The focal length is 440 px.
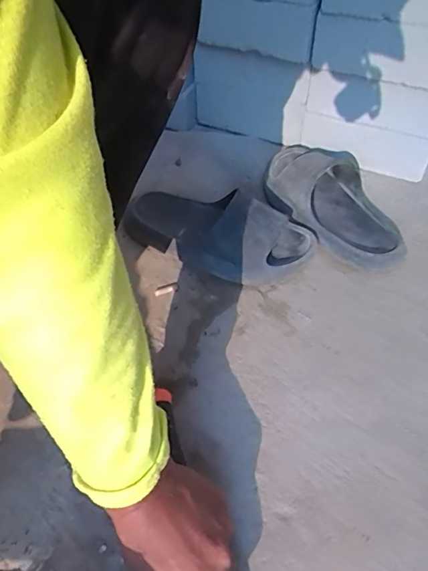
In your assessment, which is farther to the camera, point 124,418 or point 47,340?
point 124,418

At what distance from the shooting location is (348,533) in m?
0.385

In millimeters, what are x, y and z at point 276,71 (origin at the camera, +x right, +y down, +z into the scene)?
(88, -303, 629)

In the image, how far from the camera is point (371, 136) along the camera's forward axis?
65.2cm

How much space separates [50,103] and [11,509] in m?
0.367

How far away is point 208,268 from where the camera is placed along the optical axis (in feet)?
1.857

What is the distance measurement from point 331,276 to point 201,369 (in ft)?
0.678

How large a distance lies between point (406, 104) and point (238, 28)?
25.4 centimetres

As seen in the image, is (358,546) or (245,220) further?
(245,220)

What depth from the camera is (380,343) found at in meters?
0.508

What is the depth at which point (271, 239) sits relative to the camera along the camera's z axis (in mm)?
544

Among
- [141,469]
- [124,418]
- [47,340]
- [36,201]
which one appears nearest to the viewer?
[36,201]

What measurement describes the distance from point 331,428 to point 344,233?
26.1cm

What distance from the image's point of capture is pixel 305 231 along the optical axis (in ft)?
1.892

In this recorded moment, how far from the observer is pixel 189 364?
496 millimetres

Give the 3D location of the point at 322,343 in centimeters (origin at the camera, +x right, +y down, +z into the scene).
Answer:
(12.4, 6.6, 50.9)

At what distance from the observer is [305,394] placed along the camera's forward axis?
1.549ft

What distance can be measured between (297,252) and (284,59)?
0.269 metres

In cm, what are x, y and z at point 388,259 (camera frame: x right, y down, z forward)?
(21.4, -3.2, 54.4)

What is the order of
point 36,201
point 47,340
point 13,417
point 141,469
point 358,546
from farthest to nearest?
point 13,417 → point 358,546 → point 141,469 → point 47,340 → point 36,201

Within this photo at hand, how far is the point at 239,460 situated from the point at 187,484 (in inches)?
3.45

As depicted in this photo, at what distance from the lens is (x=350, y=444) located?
437 mm

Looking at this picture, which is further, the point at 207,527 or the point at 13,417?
the point at 13,417
